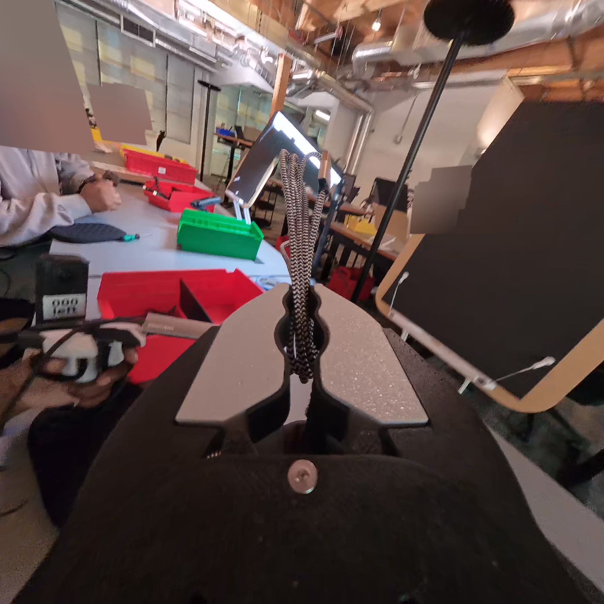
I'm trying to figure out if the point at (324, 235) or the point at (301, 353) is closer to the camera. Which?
Pretty sure it's the point at (301, 353).
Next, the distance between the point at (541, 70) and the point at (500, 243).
~5185 millimeters
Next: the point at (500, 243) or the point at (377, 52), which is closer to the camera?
The point at (500, 243), by the look of it.
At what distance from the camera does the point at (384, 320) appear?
Somewhere near 2527 millimeters.
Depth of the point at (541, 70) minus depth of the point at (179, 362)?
3364 millimeters behind.
